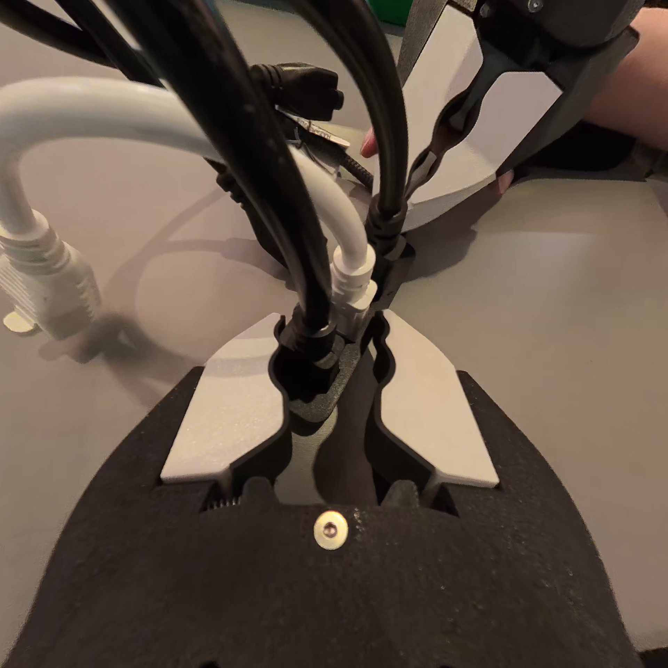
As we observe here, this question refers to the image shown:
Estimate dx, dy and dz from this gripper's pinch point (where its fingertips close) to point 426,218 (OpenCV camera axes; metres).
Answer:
(0.048, -0.051, 0.000)

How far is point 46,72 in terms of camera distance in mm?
219

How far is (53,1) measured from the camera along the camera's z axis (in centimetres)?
25.2

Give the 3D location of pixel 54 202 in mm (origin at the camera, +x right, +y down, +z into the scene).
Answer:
(-177, -84, 178)

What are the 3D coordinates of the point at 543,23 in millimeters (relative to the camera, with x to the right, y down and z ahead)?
(87, -129, 116)

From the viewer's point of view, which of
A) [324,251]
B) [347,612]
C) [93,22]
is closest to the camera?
[347,612]

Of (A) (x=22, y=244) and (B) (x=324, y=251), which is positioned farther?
(A) (x=22, y=244)

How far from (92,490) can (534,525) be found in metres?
0.089

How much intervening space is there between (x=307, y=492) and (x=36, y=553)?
11.3cm

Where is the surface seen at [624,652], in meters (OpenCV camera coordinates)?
(0.042, 0.046, 0.041)

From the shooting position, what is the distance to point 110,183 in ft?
0.618

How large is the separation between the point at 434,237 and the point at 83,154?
0.831ft

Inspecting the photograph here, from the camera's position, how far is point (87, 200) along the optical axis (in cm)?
18.1

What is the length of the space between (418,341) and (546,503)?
0.195 feet

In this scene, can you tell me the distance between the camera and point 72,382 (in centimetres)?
14.1

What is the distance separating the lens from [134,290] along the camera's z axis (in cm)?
16.3

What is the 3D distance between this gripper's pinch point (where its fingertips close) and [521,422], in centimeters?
12.5

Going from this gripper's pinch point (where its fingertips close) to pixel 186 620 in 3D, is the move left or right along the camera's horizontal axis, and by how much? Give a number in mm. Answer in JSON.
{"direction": "left", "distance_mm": 20}

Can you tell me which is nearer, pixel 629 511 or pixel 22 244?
pixel 22 244

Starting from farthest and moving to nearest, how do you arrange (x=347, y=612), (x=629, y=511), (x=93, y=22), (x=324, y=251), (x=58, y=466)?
(x=629, y=511), (x=58, y=466), (x=93, y=22), (x=324, y=251), (x=347, y=612)

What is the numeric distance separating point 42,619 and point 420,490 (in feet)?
0.225

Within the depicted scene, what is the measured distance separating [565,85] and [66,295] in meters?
0.230

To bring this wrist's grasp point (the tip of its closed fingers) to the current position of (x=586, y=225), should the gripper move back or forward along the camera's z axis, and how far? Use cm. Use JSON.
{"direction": "forward", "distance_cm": 8.3}

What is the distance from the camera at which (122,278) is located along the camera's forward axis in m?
0.165

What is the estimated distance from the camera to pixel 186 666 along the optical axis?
0.036 metres

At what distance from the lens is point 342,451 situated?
0.144m
